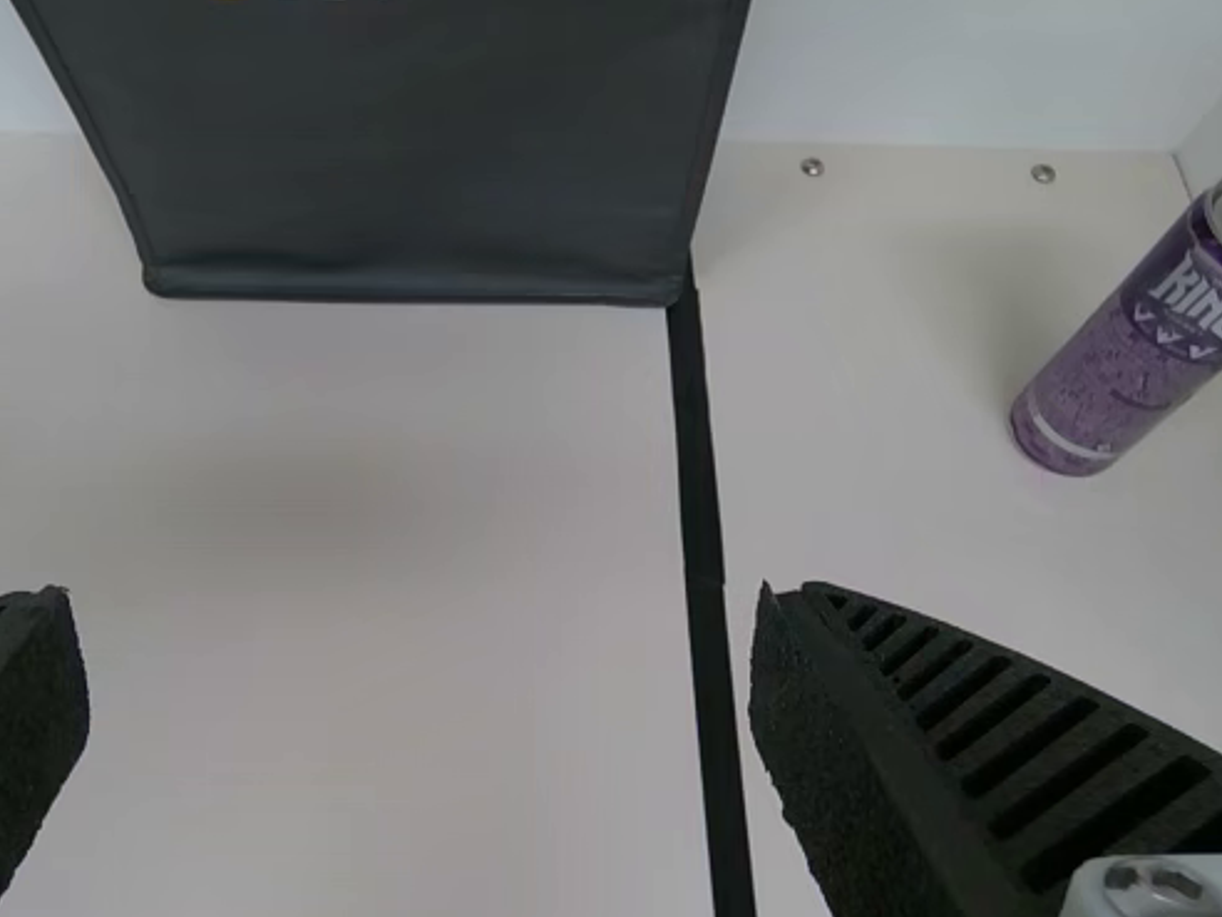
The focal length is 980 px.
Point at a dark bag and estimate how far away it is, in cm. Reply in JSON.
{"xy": [319, 127], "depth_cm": 44.2}
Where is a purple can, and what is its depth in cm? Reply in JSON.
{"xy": [1200, 296], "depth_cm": 38.4}
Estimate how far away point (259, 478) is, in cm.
49.5
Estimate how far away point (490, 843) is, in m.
0.422
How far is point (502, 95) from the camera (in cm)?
42.6
